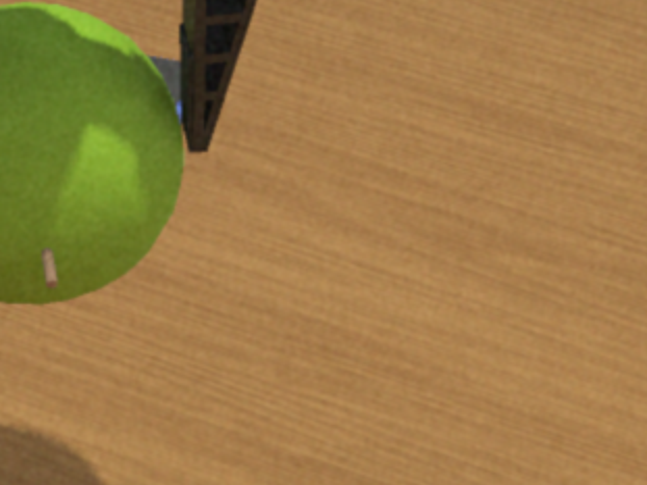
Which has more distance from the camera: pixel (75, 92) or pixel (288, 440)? pixel (288, 440)
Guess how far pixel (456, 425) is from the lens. 24.1 inches
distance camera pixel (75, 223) 18.2 inches
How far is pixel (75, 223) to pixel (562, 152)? 13.3 inches
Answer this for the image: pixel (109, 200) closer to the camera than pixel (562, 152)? yes
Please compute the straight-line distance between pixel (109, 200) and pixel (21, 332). 6.9 inches
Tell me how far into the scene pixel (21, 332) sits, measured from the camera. 24.8 inches
